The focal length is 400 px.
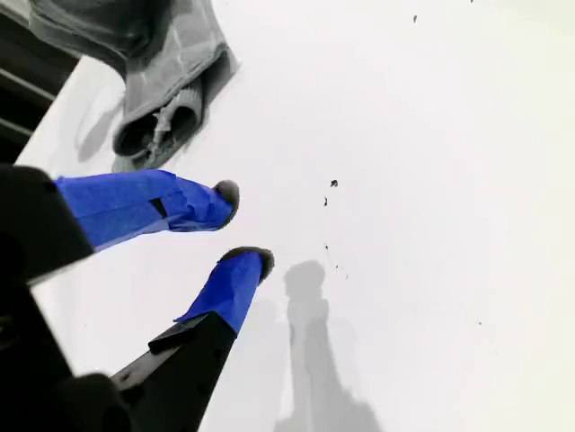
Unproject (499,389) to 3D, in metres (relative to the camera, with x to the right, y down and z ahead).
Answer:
(0.058, 0.048, 0.113)

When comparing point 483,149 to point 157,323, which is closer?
point 483,149

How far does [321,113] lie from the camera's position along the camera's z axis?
204 millimetres

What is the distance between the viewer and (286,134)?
0.217 metres

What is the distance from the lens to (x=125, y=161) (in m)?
0.363

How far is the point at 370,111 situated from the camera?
0.602ft

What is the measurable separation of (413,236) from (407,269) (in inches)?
0.49

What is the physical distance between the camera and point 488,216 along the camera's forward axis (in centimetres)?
13.2

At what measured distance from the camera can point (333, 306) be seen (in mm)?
159

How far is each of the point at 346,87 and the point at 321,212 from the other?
65 millimetres

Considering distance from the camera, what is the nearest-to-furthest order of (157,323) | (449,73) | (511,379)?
(511,379) < (449,73) < (157,323)

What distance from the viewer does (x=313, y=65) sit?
0.221 metres

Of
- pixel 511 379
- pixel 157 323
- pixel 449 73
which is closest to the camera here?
pixel 511 379

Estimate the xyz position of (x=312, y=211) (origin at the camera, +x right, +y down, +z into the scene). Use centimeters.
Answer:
(1.0, -0.2, 18.6)

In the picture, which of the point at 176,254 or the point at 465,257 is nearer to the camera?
the point at 465,257

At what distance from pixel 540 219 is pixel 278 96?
0.506 feet

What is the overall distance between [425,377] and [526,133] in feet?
0.280

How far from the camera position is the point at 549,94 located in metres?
0.134

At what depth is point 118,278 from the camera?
289 millimetres

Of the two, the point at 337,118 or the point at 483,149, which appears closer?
the point at 483,149

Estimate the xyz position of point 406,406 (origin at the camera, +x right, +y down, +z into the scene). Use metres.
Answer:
(0.036, 0.059, 0.127)

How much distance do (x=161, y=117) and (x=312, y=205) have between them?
0.168 metres
